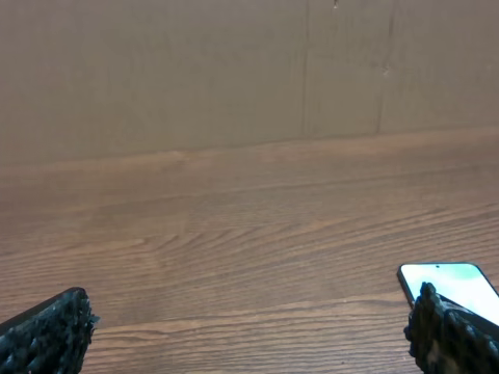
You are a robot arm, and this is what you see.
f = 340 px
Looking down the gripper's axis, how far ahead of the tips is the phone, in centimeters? 17.0
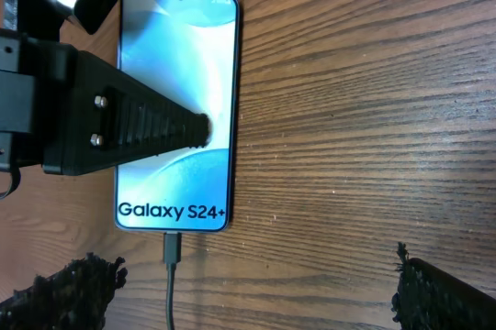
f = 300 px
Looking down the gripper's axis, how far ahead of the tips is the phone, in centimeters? 14.1
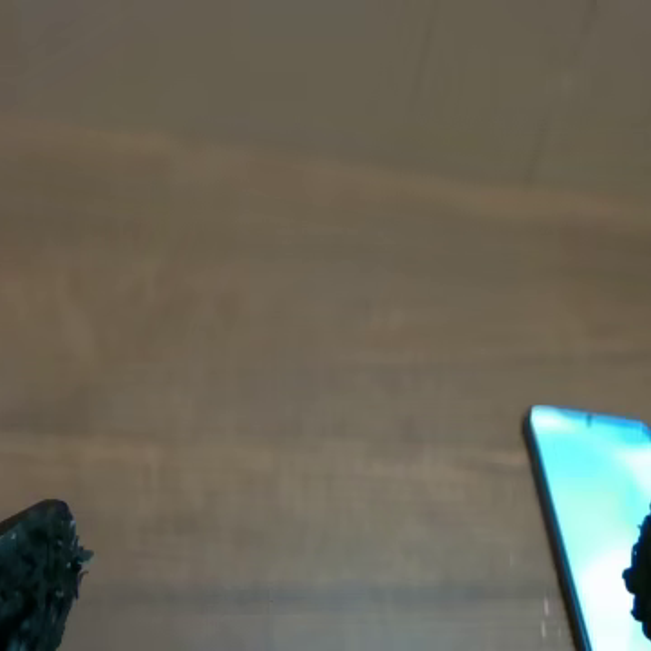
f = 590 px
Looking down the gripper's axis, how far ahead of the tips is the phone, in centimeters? 18.0
